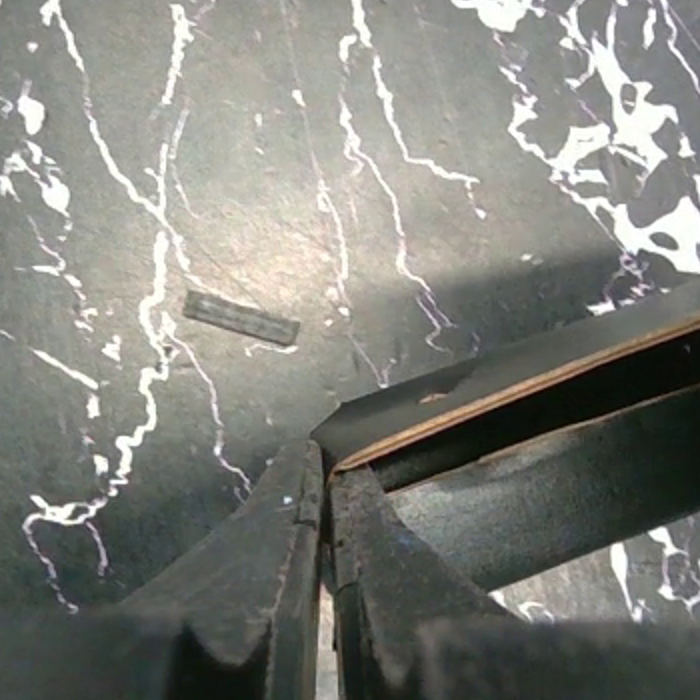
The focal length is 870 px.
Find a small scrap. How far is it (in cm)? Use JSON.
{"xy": [209, 311], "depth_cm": 22.6}
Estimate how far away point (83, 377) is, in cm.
22.0
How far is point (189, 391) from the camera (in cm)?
22.4
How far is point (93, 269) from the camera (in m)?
0.222
